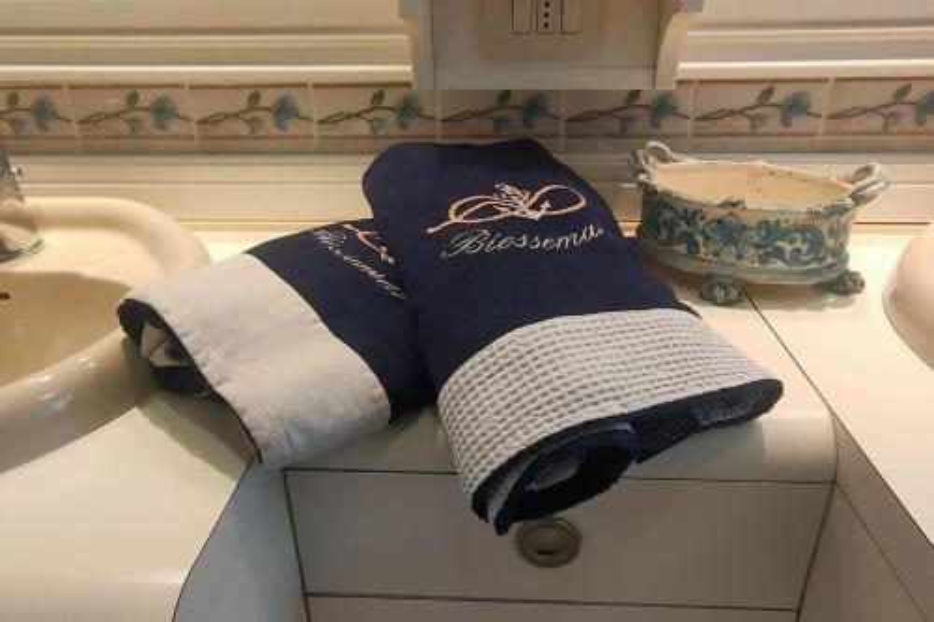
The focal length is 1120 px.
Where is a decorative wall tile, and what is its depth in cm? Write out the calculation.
Location: (628, 113)
Edges: (565, 116), (690, 111)
Span in pixels = sqrt((690 - 565)**2 + (116 - 111)**2) = 125 px
Real span ~ 14.0 cm
Depth = focal length * real span / span in pixels = 1120 * 14.0 / 125 = 125.4 cm
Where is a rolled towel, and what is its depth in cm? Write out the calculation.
Location: (544, 327)
Edges: (398, 148), (649, 454)
Span in pixels = sqrt((649 - 398)**2 + (454 - 148)**2) = 396 px
Real span ~ 31.8 cm
Depth = focal length * real span / span in pixels = 1120 * 31.8 / 396 = 89.9 cm
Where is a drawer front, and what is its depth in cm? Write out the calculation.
Location: (606, 565)
Edges: (299, 535), (811, 546)
Span in pixels = sqrt((811 - 299)**2 + (546 - 535)**2) = 512 px
Real span ~ 44.7 cm
Depth = focal length * real span / span in pixels = 1120 * 44.7 / 512 = 97.8 cm
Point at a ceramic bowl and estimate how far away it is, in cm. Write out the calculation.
Location: (750, 221)
Edges: (643, 208), (849, 234)
Span in pixels = sqrt((849 - 643)**2 + (234 - 208)**2) = 208 px
Real span ~ 19.8 cm
Depth = focal length * real span / span in pixels = 1120 * 19.8 / 208 = 106.6 cm
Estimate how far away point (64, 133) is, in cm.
129.9
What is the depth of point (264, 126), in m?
1.277
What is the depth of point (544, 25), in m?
1.159
